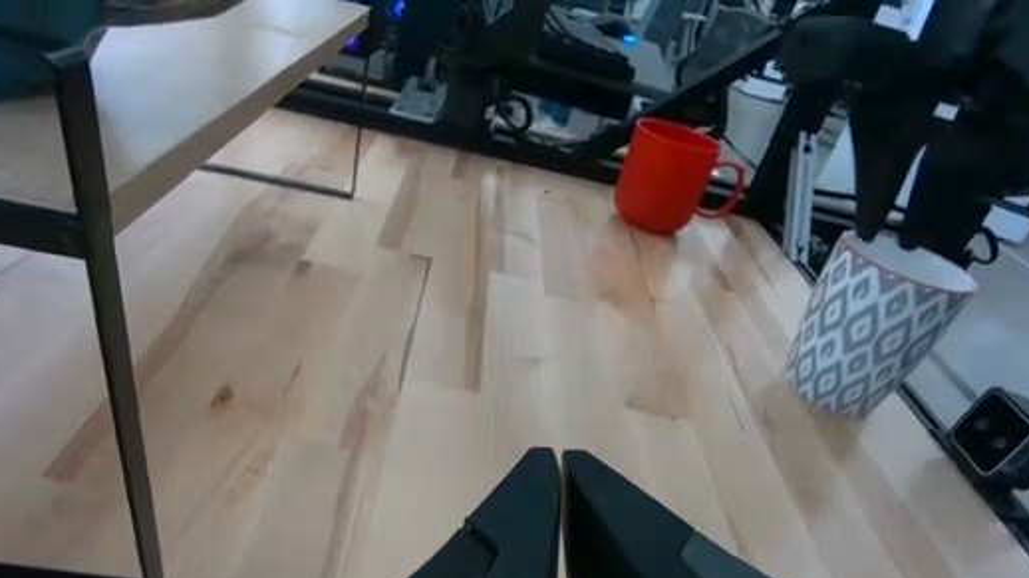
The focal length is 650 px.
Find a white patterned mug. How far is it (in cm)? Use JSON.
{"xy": [871, 324], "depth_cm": 43.2}
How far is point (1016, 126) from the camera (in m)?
0.328
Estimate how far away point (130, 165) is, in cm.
17.5
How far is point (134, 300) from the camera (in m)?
0.379
